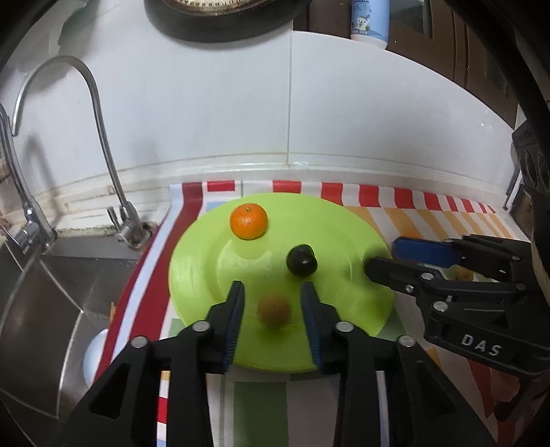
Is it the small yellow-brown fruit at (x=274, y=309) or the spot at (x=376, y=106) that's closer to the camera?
The small yellow-brown fruit at (x=274, y=309).

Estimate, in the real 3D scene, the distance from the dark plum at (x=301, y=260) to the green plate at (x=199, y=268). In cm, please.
About 9.5 centimeters.

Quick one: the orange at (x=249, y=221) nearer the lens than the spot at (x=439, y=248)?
No.

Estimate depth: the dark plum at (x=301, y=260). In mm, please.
About 181 millimeters.

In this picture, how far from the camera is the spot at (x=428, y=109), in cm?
About 23.3 centimeters.

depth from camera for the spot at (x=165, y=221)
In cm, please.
About 26.7 centimeters.

